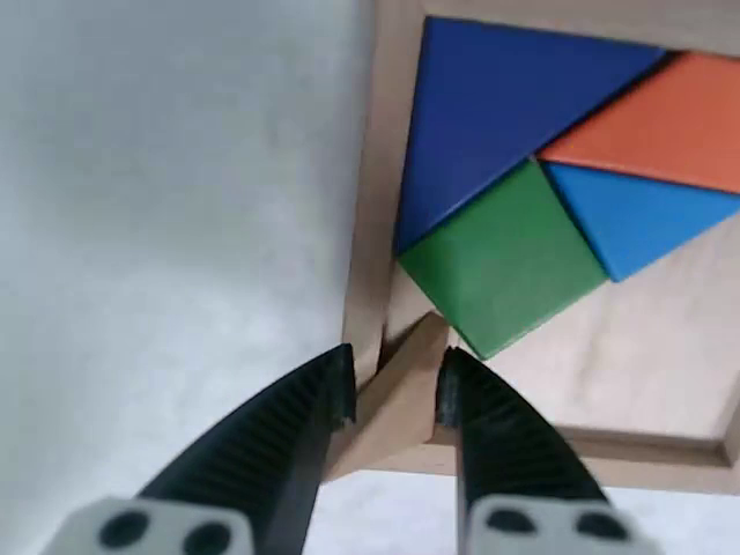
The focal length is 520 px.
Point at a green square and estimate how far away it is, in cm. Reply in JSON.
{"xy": [503, 260], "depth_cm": 11.4}
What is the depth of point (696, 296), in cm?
14.1
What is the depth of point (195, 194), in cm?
12.2
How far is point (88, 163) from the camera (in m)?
0.12
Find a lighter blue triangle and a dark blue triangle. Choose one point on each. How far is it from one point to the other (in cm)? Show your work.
Lighter blue triangle: pixel (635, 214), depth ≈ 11.1 cm
Dark blue triangle: pixel (498, 104), depth ≈ 10.5 cm
Gap in the image plane ≈ 3.7 cm
Depth gap = 11.1 - 10.5 = 0.6 cm
Total distance = √(gap in the image plane² + depth gap²) = √(3.7² + 0.6²) = 3.7 cm
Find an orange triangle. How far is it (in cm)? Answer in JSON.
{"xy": [659, 116], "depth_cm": 10.6}
